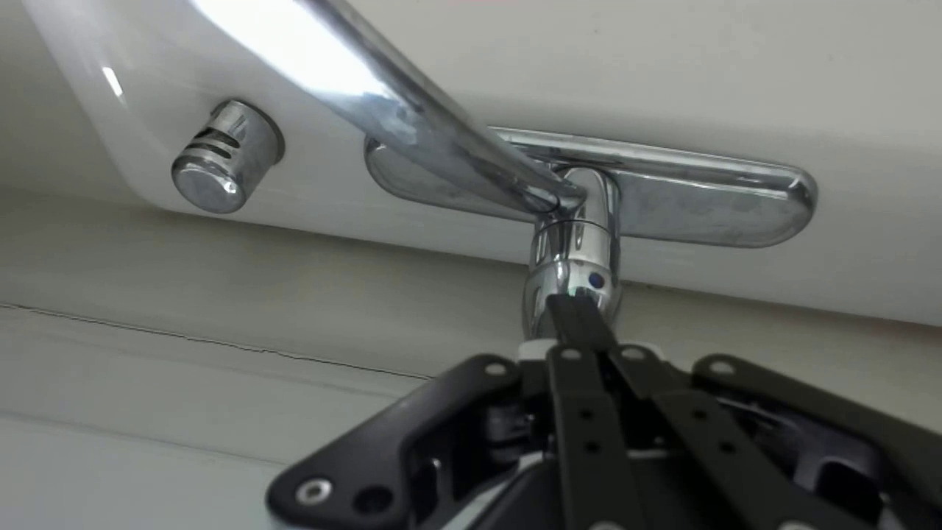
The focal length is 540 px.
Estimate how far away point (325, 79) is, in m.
0.143
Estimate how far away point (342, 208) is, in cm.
36.6
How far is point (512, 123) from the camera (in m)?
0.308
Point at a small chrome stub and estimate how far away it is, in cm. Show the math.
Location: (227, 159)
Edges: (192, 204), (264, 112)
Size in the image = sqrt((264 - 192)^2 + (204 - 112)^2) = 117 px
Actual size: about 6.8 cm
Distance = focal length * actual size / size in the image = 540 * 6.8 / 117 = 31.4 cm
